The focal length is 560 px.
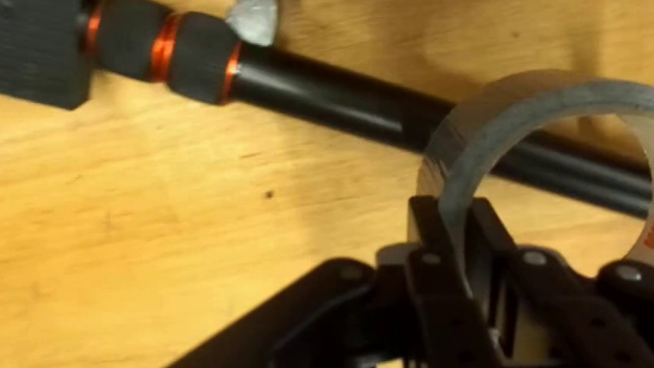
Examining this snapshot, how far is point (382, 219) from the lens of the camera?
1.011 ft

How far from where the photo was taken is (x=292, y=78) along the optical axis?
9.63 inches

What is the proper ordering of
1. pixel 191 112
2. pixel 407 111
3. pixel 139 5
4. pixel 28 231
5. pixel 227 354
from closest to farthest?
pixel 227 354
pixel 139 5
pixel 407 111
pixel 191 112
pixel 28 231

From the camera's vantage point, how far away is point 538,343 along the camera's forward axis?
106 mm

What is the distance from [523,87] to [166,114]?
0.184m

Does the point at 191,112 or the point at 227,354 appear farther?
the point at 191,112

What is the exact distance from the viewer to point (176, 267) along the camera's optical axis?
32.6 cm

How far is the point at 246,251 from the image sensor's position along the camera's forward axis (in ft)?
1.050

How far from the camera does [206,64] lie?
0.763 ft

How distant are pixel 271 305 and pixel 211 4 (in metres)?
0.191

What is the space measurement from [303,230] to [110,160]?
10.8cm

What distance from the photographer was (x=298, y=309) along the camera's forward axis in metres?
0.108

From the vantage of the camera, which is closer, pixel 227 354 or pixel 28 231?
pixel 227 354

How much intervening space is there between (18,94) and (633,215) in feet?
0.918

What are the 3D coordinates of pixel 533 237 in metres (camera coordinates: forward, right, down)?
(0.309, 0.114, 0.030)

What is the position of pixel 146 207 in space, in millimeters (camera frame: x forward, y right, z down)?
(310, -97, 13)

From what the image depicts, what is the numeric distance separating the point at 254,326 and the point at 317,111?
158mm

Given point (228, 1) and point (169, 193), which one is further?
point (169, 193)

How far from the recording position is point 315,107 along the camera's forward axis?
250 mm

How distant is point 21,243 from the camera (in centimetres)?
32.3

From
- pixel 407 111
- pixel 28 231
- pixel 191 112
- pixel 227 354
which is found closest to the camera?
pixel 227 354

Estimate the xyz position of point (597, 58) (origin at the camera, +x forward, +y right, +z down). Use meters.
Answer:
(0.265, 0.131, -0.061)

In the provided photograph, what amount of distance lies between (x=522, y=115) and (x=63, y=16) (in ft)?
0.597
